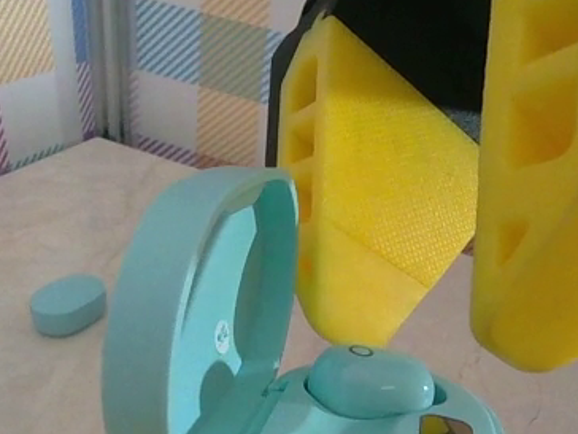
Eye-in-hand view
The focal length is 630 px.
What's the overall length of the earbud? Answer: 2.0 cm
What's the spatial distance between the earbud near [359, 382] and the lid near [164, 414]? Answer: 3.9 cm
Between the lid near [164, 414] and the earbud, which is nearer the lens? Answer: The lid
